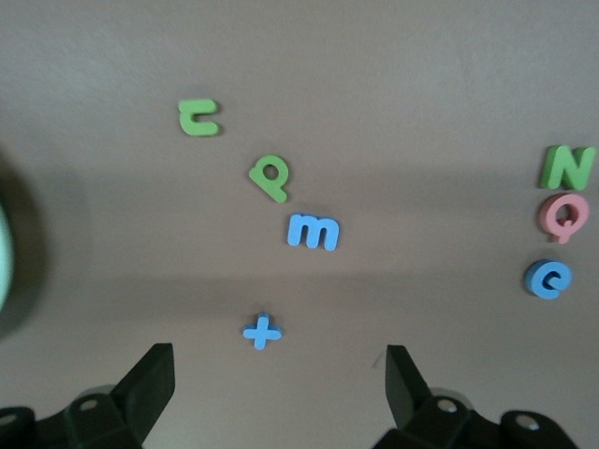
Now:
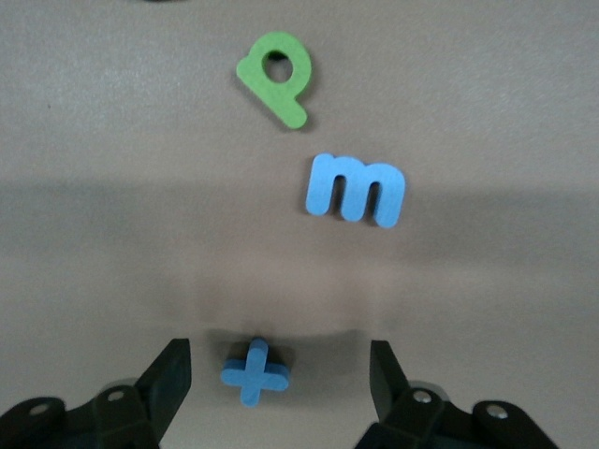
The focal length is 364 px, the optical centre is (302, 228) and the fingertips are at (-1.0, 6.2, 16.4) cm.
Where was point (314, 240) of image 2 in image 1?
[292, 258]
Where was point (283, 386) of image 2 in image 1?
[278, 337]
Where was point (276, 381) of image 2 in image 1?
[275, 334]
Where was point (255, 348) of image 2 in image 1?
[261, 317]
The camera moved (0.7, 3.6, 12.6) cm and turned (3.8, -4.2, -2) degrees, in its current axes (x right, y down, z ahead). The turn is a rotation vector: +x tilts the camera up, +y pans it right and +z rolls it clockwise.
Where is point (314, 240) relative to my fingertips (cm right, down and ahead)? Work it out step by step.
Same point in image 1: (292, 258)
Lens distortion: small
Without the rotation = (292, 258) rotated by (-3.8, 4.2, 2) degrees = (317, 283)
Shift in y = 283 - 240 = 43 px
Pixels from centre = 283 - 228 = 55 px
Depth = (focal length * move down - pixels from centre * move ahead) / shift = (364 * 3.6 - 55 * 12.6) / 43 = (1310.4 - 693) / 43 = 617.4 / 43 = 14.4 cm
Right of the camera = (x - centre x) * depth / focal length = (314 - 302) * 14.4 / 364 = 0.5 cm
Down from the camera = (y - centre y) * depth / focal length = (240 - 228) * 14.4 / 364 = 0.5 cm
From the fingertips = (right, down, depth) - fingertips = (0.5, 0.5, 14.4) - (-1.0, 6.2, 16.4) = (1.5, -5.7, -2.0) cm
Between the fingers? no
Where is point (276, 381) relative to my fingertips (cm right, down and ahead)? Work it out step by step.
Same point in image 1: (275, 334)
Lens distortion: small
Without the rotation = (275, 334) rotated by (-3.8, 4.2, 2) degrees = (297, 360)
Shift in x = 297 - 276 = 21 px
Pixels from centre = 297 - 302 = -5 px
Depth = (focal length * move right - pixels from centre * move ahead) / shift = (364 * 0.7 - (-5) * 12.6) / 21 = (254.8 - (-63)) / 21 = 317.8 / 21 = 15.1 cm
Right of the camera = (x - centre x) * depth / focal length = (276 - 302) * 15.1 / 364 = -1.1 cm
Down from the camera = (y - centre y) * depth / focal length = (381 - 228) * 15.1 / 364 = 6.3 cm
From the fingertips = (right, down, depth) - fingertips = (-1.1, 6.3, 15.1) - (-1.0, 6.2, 16.4) = (-0.1, 0.1, -1.3) cm
Between the fingers? yes
